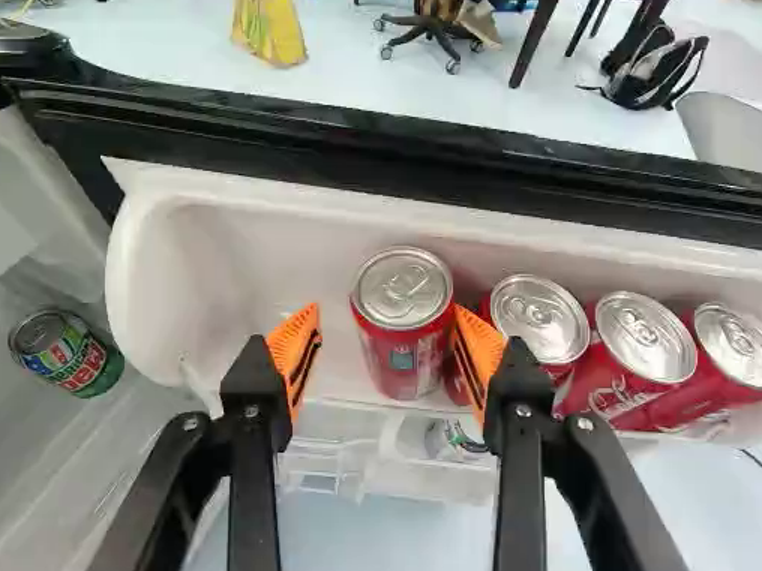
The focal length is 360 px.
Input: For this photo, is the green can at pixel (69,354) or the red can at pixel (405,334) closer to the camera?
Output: The red can.
